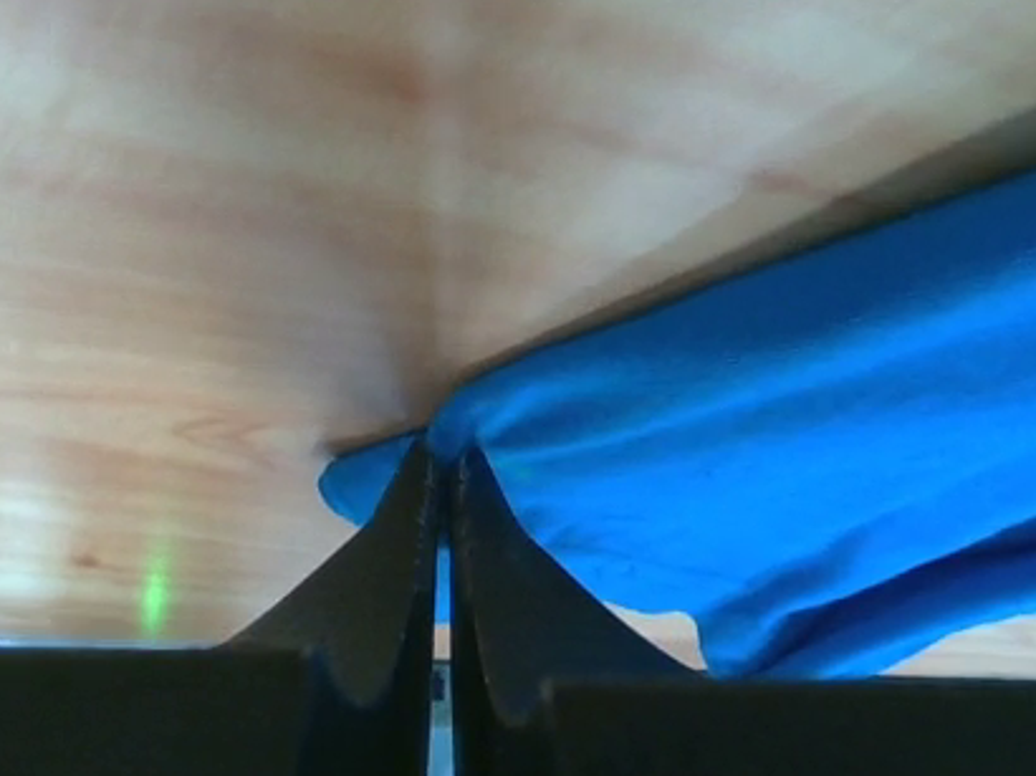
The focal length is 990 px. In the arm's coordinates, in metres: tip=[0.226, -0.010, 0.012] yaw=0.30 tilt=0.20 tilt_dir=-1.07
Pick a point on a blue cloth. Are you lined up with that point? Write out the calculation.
Blue cloth: at (958, 415)
Going straight down, the gripper lands at: (443, 430)
Offset right in the picture ≈ 0.070 m
Offset up in the picture ≈ 0.019 m
Picture right, in the arm's axes = (cos(yaw), sin(yaw)) = (cos(0.30), sin(0.30)) = (0.955, 0.296)
Picture up, in the arm's axes = (-sin(yaw), cos(yaw)) = (-0.296, 0.955)
Move = offset right × picture right + offset up × picture up = 0.070 × (0.955, 0.296) + 0.019 × (-0.296, 0.955) = (0.061, 0.039) m
Goal = tip + move = (0.226, -0.010) + (0.061, 0.039) = (0.287, 0.029) m
Distance to move = √(0.061² + 0.039²) = 0.072 m
Lined up (within 0.02 m)? 0.072 ≥ 0.02, so no
